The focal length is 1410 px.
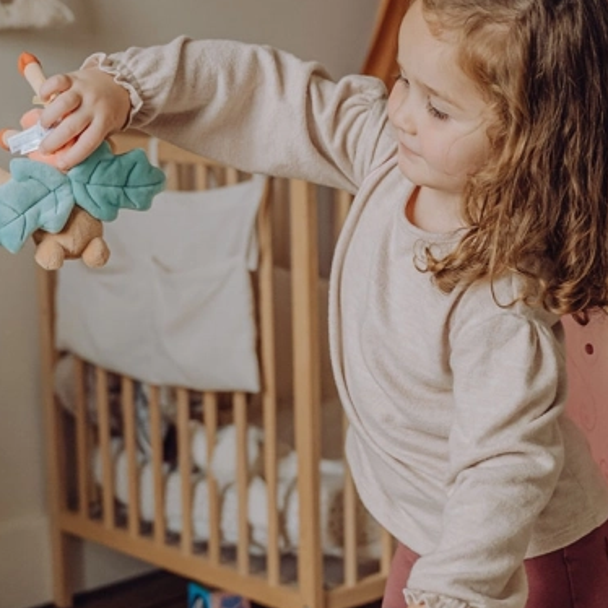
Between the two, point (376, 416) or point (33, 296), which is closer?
point (376, 416)

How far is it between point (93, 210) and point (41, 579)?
1617 mm

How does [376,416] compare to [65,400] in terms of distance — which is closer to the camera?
[376,416]

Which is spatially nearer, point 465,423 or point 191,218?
point 465,423

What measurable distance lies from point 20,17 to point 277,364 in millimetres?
702

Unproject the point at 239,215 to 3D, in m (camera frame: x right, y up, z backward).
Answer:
(-0.09, 0.13, -2.11)

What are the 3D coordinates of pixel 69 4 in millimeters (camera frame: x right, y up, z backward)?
(-403, 515, -2479)

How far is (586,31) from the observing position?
3.29 feet

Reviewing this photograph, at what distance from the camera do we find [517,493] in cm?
96

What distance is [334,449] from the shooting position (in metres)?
2.40

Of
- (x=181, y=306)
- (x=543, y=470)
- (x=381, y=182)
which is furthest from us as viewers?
(x=181, y=306)

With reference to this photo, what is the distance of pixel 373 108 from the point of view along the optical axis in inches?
47.7

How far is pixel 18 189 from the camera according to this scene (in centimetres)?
104

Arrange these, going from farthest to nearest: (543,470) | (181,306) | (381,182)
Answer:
(181,306)
(381,182)
(543,470)

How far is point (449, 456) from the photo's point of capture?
1.04m

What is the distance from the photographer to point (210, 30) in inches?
106

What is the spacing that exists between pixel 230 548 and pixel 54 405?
1.33 feet

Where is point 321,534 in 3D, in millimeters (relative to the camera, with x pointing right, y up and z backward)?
(26, -350, -2133)

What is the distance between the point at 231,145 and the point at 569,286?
1.11 feet

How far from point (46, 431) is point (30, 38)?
68cm

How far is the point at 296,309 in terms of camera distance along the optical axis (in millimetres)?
2054

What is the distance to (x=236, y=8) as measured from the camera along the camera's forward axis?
8.92 ft

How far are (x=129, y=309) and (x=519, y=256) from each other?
132 cm
